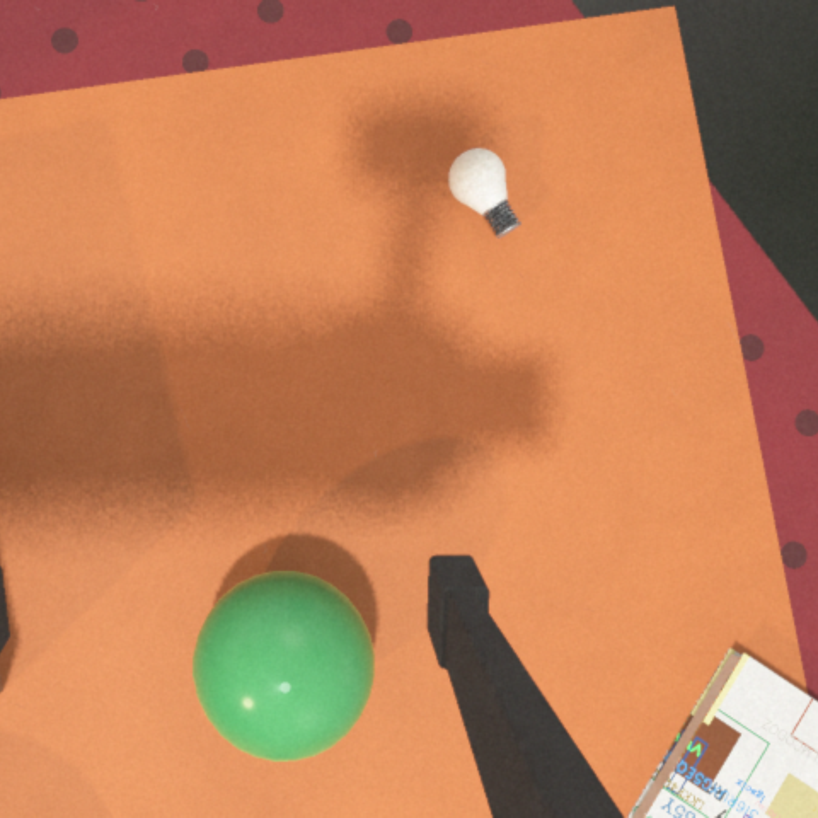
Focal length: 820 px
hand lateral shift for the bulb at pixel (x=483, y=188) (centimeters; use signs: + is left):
-9.4
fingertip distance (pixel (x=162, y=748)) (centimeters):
19.6
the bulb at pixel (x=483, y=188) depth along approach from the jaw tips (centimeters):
19.0
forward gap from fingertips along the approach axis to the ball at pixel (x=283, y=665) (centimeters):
8.8
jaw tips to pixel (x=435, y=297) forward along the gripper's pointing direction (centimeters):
19.6
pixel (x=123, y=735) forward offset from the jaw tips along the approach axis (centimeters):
13.5
